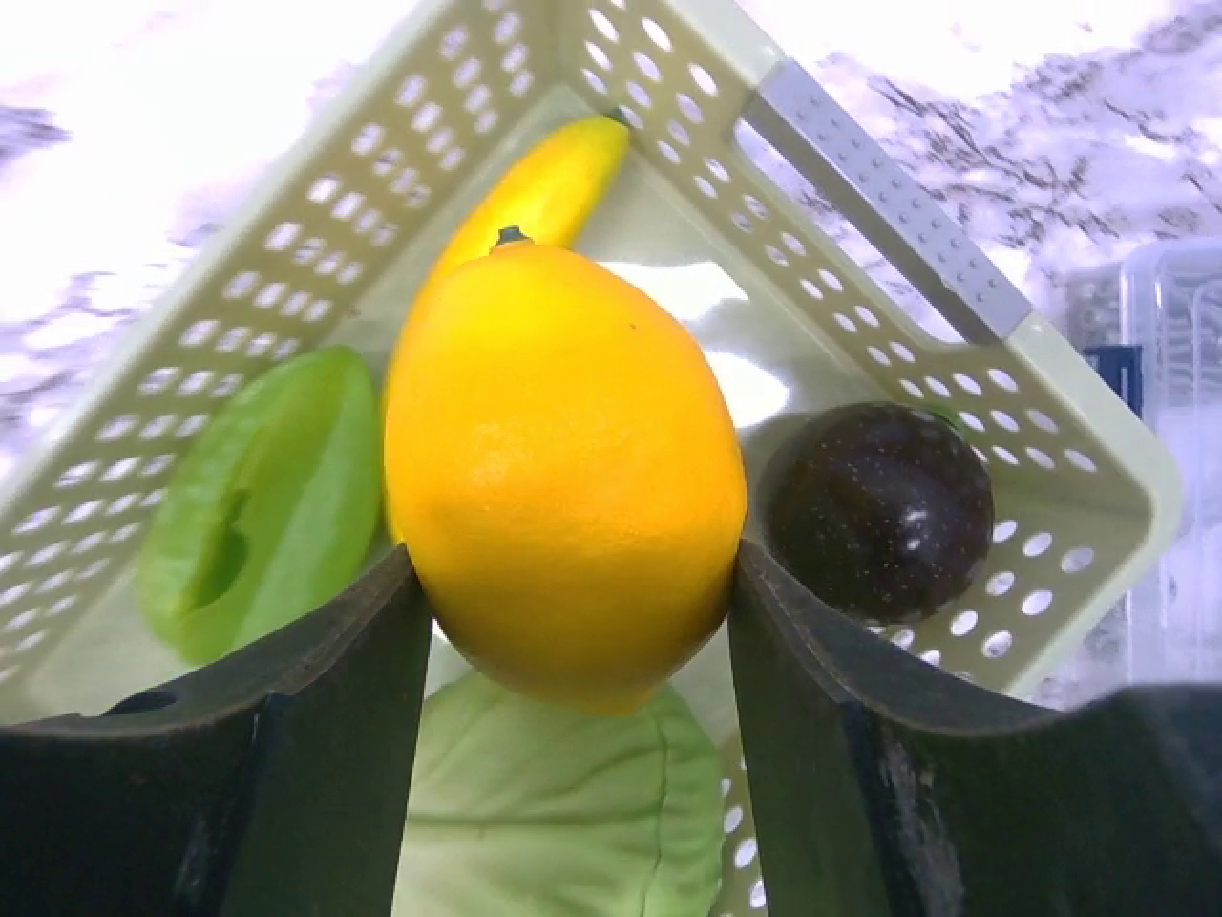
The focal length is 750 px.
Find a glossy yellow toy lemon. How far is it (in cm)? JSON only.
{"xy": [566, 482], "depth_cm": 11.0}
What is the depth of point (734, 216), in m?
0.23
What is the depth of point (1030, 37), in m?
0.24
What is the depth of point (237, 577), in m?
0.20
